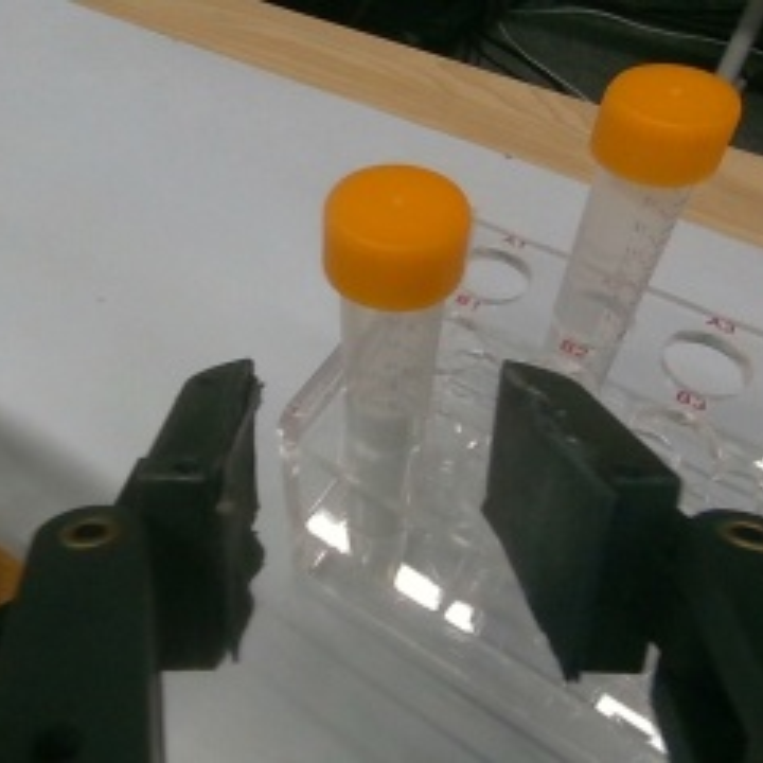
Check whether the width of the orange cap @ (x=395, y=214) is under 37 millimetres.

yes

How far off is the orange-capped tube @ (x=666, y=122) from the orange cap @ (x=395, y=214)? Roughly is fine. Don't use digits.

fifty millimetres

